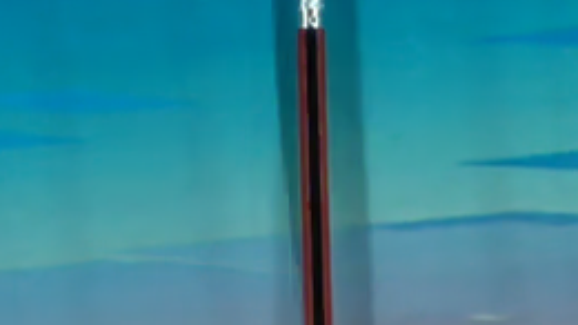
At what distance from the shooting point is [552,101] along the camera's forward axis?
0.277 m

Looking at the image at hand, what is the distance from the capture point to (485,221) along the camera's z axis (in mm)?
280

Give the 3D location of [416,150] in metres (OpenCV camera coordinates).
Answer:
(0.036, -0.003, 0.280)

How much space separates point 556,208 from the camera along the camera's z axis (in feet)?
0.912

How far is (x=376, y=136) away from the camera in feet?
0.921

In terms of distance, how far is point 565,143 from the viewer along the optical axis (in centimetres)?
27.7

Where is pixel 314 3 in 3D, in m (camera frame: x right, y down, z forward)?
(0.007, -0.044, 0.279)

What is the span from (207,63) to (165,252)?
0.055 meters

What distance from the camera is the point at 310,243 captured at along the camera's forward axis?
283 mm

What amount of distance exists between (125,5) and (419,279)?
113mm

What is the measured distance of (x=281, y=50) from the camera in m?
0.281

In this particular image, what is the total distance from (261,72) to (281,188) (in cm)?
3.3

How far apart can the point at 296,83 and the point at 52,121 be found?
0.230ft

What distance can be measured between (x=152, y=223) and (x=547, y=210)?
11.2 centimetres

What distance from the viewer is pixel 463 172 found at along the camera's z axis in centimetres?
28.0

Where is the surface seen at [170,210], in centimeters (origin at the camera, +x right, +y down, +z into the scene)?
(-3.4, 1.4, 28.6)

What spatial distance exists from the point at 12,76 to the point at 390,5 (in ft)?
0.354

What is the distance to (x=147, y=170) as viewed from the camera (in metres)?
0.286
